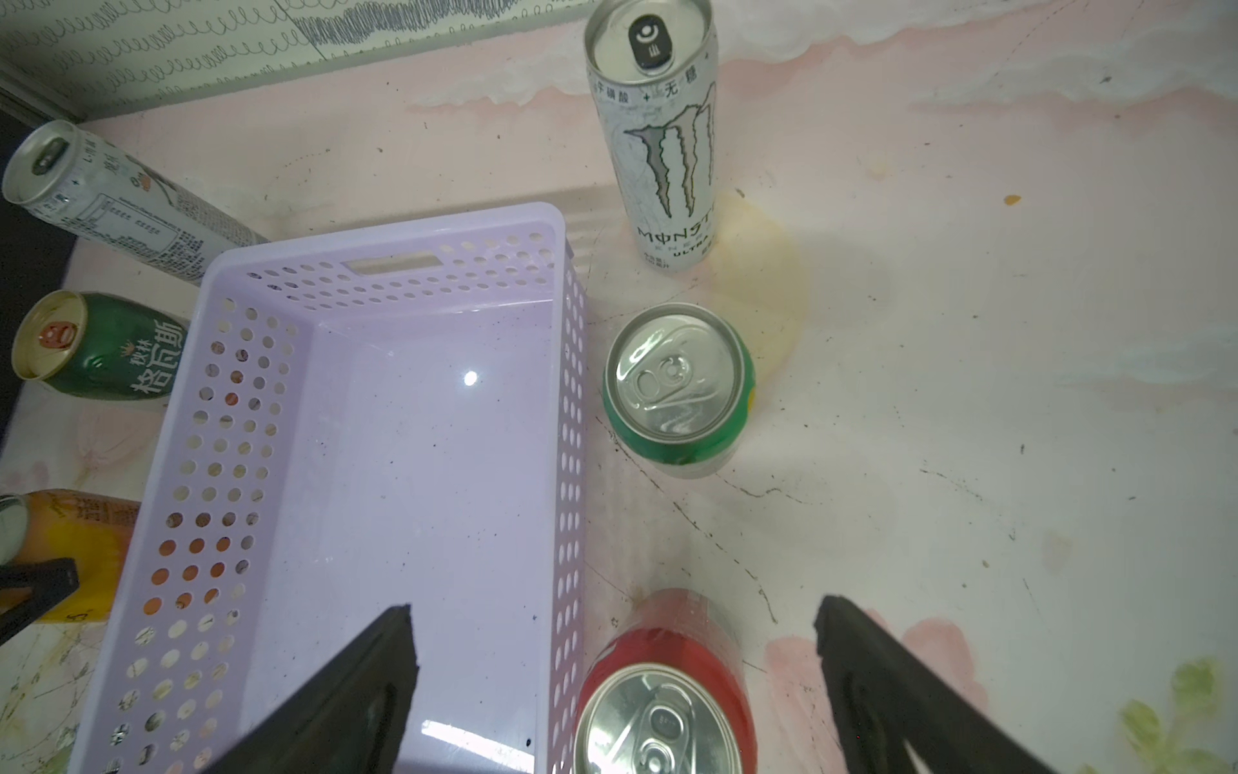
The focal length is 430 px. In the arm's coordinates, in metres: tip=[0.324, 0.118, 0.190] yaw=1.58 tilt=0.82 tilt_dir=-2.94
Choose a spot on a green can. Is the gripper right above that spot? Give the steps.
Green can: pixel (676, 386)
Going straight down, the gripper lands at: (674, 573)
Offset right in the image ≈ 0.012 m
Offset up in the image ≈ 0.071 m
Image right, in the arm's axes = (cos(yaw), sin(yaw)) = (cos(1.58), sin(1.58)) = (-0.009, 1.000)
Image up, in the arm's axes = (-sin(yaw), cos(yaw)) = (-1.000, -0.009)
Move = offset right × image right + offset up × image up = 0.012 × (-0.009, 1.000) + 0.071 × (-1.000, -0.009) = (-0.071, 0.011) m
New position = tip + move = (0.324, 0.118) + (-0.071, 0.011) = (0.253, 0.129) m
Length of the move = √((-0.071)² + 0.011²) = 0.072 m
Lined up (within 0.02 m)? 0.072 ≥ 0.02, so no
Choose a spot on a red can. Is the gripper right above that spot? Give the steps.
Red can: pixel (663, 724)
Going straight down, the gripper lands at: (674, 573)
Offset right in the image ≈ 0.003 m
Offset up in the image ≈ -0.037 m
Image right, in the arm's axes = (cos(yaw), sin(yaw)) = (cos(1.58), sin(1.58)) = (-0.009, 1.000)
Image up, in the arm's axes = (-sin(yaw), cos(yaw)) = (-1.000, -0.009)
Move = offset right × image right + offset up × image up = 0.003 × (-0.009, 1.000) + (-0.037) × (-1.000, -0.009) = (0.037, 0.003) m
New position = tip + move = (0.324, 0.118) + (0.037, 0.003) = (0.361, 0.121) m
Length of the move = √(0.037² + 0.003²) = 0.037 m
Lined up (within 0.02 m)? 0.037 ≥ 0.02, so no
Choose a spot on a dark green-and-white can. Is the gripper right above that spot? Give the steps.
Dark green-and-white can: pixel (100, 349)
Going straight down, the gripper lands at: (674, 573)
Offset right in the image ≈ -0.333 m
Offset up in the image ≈ 0.116 m
Image right, in the arm's axes = (cos(yaw), sin(yaw)) = (cos(1.58), sin(1.58)) = (-0.009, 1.000)
Image up, in the arm's axes = (-sin(yaw), cos(yaw)) = (-1.000, -0.009)
Move = offset right × image right + offset up × image up = -0.333 × (-0.009, 1.000) + 0.116 × (-1.000, -0.009) = (-0.113, -0.334) m
New position = tip + move = (0.324, 0.118) + (-0.113, -0.334) = (0.211, -0.216) m
Length of the move = √((-0.113)² + (-0.334)²) = 0.353 m
Lined up (within 0.02 m)? 0.353 ≥ 0.02, so no
